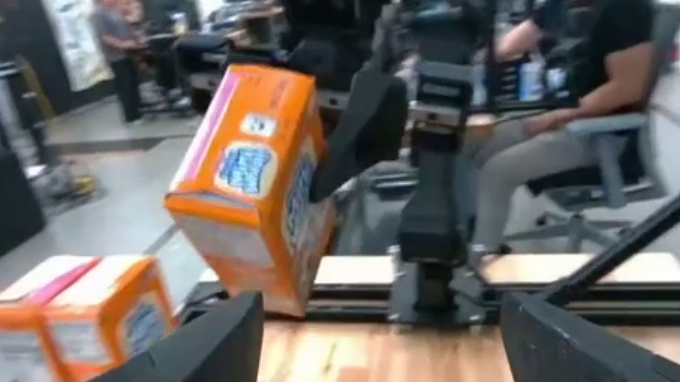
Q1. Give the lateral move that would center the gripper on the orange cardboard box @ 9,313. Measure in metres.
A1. left by 0.227 m

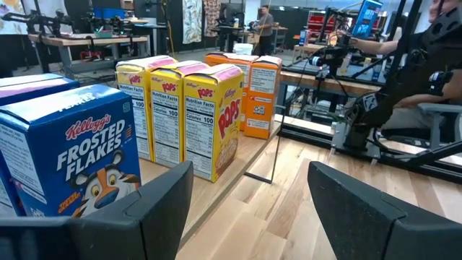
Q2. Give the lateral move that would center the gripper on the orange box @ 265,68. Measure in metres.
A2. right by 0.037 m

